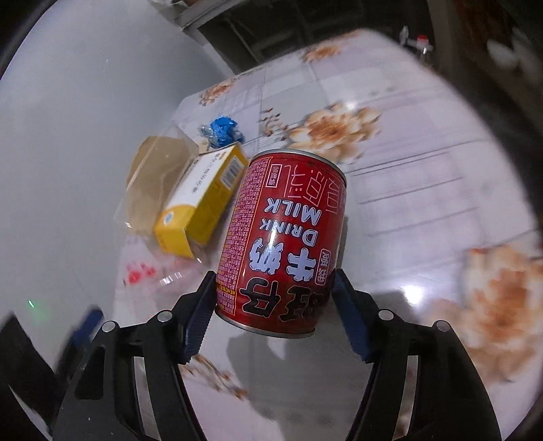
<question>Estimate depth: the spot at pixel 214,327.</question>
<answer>19.4 centimeters</answer>
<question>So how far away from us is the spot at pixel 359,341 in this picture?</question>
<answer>7.3 centimeters</answer>
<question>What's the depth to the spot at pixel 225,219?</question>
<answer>23.6 centimeters</answer>
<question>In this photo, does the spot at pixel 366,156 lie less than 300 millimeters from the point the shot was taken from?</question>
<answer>yes</answer>
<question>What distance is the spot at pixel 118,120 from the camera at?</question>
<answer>33.6 centimeters</answer>
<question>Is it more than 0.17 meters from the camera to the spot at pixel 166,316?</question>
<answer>no</answer>
